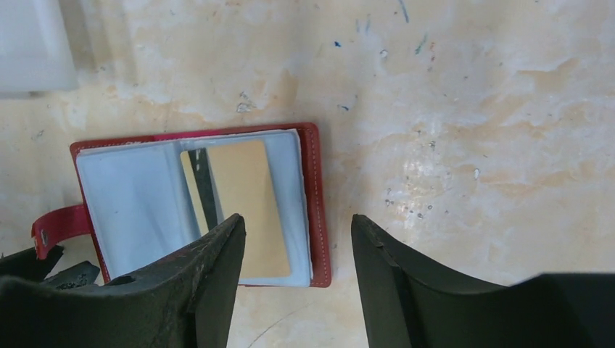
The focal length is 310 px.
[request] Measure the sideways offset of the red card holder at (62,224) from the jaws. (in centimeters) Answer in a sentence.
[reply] I need to move sideways to line up with the red card holder at (62,224), and the move is 15.2 centimeters to the left.
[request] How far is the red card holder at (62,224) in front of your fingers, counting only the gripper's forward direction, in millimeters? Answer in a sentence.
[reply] The approach-axis offset between the TCP and the red card holder at (62,224) is 23 millimeters.
